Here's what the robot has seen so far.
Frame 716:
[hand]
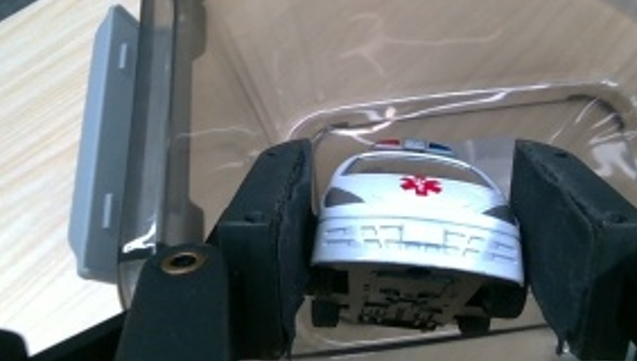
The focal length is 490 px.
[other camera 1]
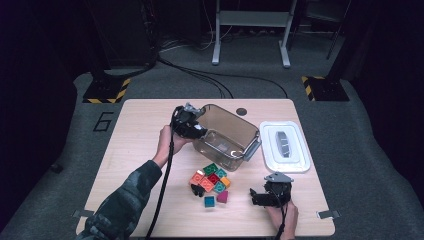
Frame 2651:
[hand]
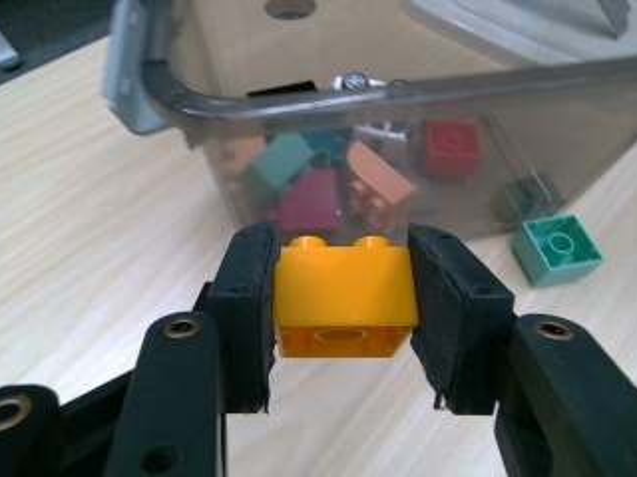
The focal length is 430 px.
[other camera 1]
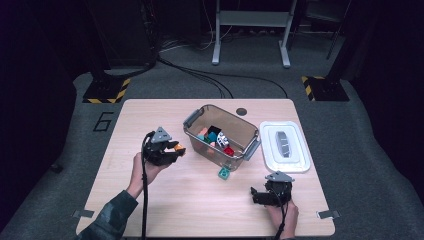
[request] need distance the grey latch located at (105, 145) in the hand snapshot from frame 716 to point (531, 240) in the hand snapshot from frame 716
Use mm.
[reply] 118
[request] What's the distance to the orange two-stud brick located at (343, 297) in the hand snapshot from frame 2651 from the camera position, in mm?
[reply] 94
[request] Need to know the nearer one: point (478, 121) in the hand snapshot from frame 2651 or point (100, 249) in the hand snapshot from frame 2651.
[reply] point (478, 121) in the hand snapshot from frame 2651
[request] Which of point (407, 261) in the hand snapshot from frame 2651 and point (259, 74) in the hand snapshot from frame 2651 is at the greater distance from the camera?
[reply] point (259, 74) in the hand snapshot from frame 2651
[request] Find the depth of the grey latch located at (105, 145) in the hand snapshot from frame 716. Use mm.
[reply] 146
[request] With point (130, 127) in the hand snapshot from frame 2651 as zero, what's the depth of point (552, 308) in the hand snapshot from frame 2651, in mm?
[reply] 68
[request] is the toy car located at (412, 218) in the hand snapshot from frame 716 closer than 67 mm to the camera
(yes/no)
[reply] no
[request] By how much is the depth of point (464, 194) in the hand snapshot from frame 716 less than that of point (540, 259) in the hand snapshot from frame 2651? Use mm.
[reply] 134
